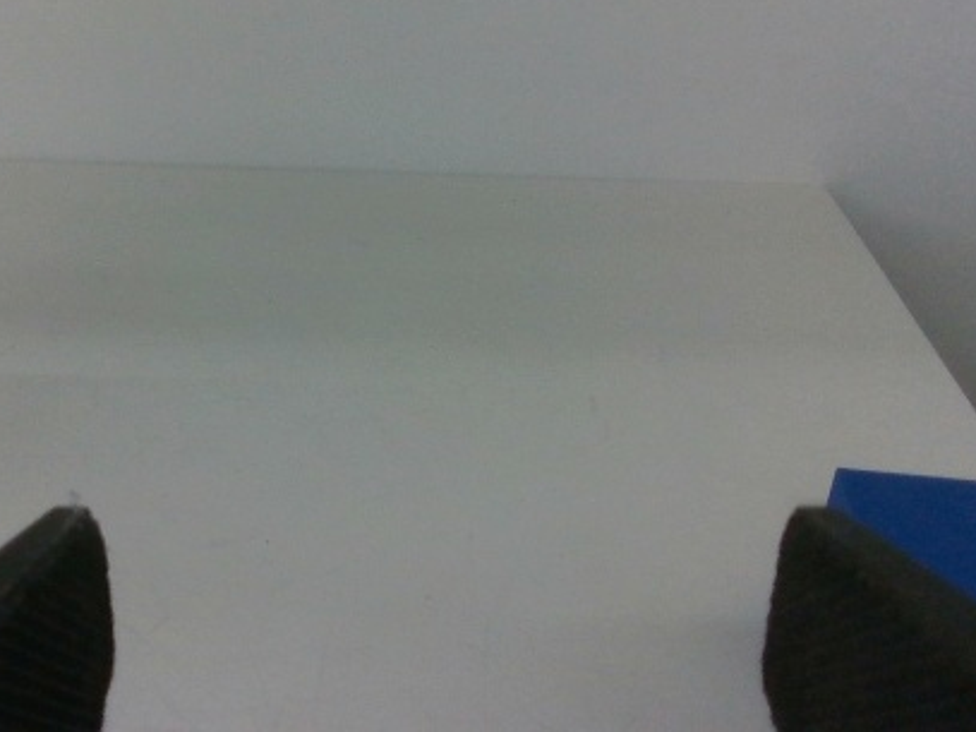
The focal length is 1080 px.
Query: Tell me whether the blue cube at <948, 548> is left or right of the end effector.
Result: Right
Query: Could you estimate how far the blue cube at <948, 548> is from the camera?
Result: About 280 millimetres
